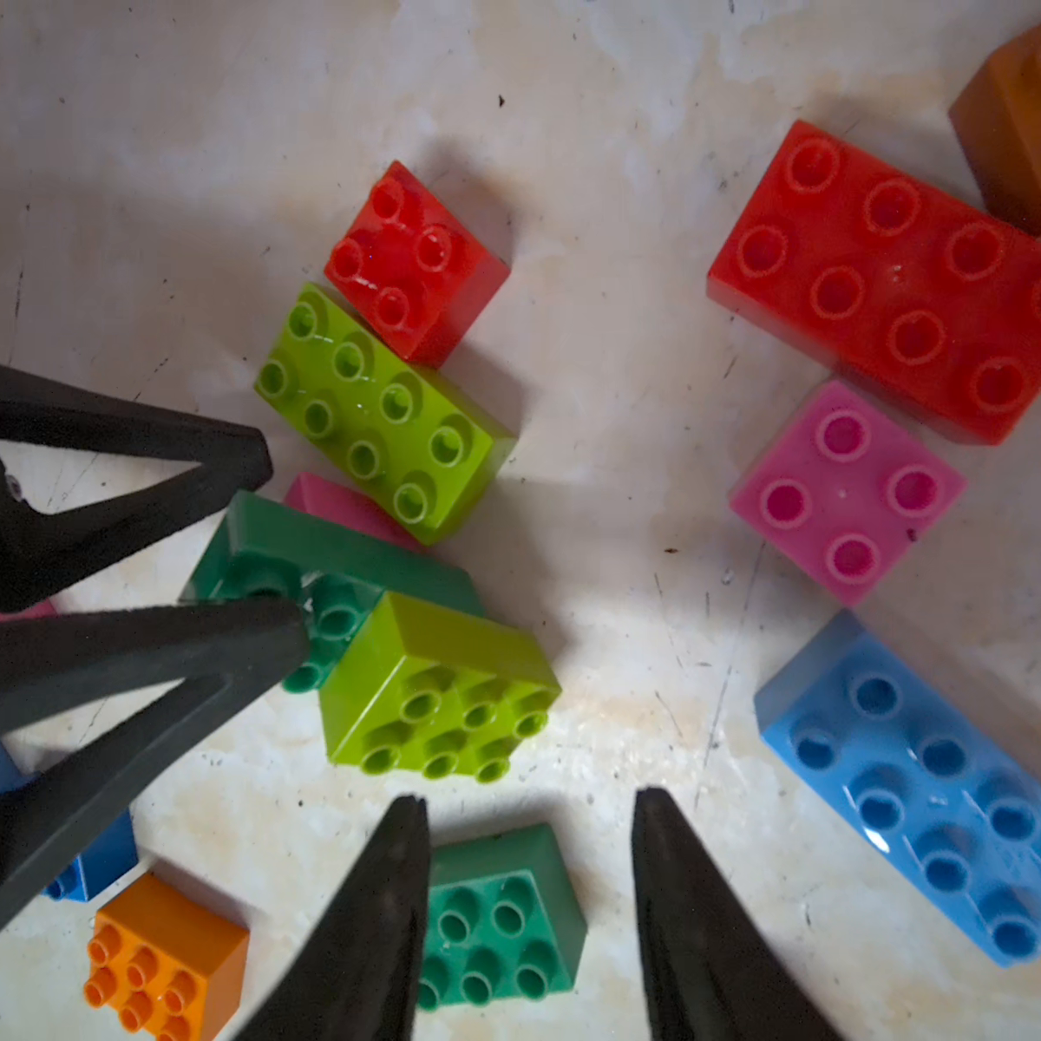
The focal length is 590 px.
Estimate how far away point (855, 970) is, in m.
0.147
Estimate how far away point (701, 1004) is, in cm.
6.5
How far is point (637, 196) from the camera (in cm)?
14.3
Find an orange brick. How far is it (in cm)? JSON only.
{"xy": [167, 956], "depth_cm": 19.0}
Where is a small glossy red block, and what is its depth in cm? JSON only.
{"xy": [926, 297], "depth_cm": 11.1}
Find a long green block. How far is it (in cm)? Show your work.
Pixel: (422, 449)
Opposite edges: (334, 462), (414, 366)
Size in the image = √((414 − 334)² + (462 − 366)²) = 125 px
Actual size ≈ 3.2 cm
Depth = focal length × actual size / size in the image = 590 × 3.2 / 125 = 15.1 cm
